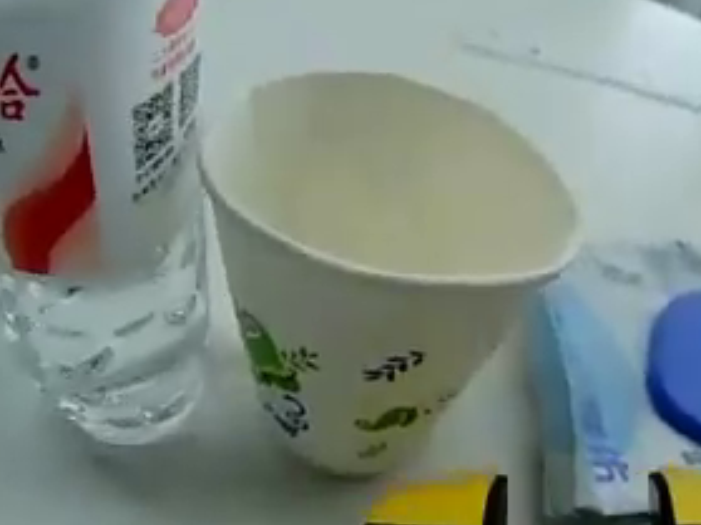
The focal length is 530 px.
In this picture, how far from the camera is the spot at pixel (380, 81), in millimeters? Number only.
119
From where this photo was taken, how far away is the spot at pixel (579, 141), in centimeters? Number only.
29.2
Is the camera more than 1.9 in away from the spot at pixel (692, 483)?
yes
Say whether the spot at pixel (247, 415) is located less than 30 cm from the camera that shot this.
yes
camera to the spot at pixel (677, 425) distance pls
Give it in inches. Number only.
5.5
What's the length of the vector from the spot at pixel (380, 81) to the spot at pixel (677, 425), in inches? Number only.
5.4
